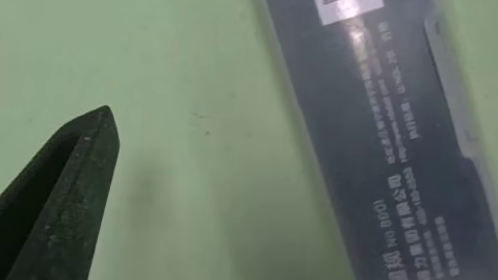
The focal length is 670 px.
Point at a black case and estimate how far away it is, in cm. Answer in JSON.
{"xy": [373, 88], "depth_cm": 13.3}
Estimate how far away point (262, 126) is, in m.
0.156
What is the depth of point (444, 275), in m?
0.140
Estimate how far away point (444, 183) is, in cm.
13.6
